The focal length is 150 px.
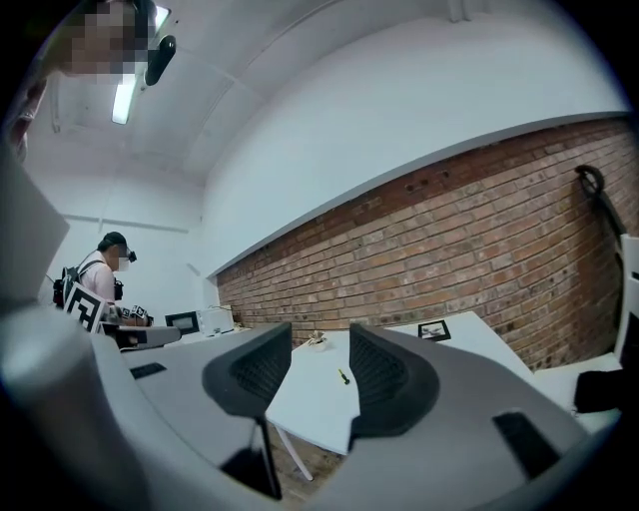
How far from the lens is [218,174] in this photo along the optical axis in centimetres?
172.4

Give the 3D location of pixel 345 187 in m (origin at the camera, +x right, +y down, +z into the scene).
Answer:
(0.117, -0.315, 0.675)

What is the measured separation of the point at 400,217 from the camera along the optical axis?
0.662 meters

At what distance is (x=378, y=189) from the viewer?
723 millimetres

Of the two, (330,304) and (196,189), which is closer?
(330,304)

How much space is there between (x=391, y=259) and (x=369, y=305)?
10.04 inches

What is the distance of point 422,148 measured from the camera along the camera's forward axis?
1.581ft

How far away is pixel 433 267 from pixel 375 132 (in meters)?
0.695

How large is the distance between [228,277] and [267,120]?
1769 mm

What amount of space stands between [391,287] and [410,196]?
1.486 feet

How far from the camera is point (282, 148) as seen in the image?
0.963 meters

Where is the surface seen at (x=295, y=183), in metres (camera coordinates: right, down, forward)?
(-0.160, -0.428, 0.859)

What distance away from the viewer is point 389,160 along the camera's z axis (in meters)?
0.561

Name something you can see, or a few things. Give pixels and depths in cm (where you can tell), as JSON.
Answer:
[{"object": "person", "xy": [105, 275]}, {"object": "knife", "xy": [343, 376], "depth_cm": 35.7}]

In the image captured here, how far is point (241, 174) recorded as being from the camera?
4.235ft

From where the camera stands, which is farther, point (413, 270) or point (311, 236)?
point (311, 236)

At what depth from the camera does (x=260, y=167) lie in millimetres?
1104

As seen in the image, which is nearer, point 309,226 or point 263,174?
point 309,226
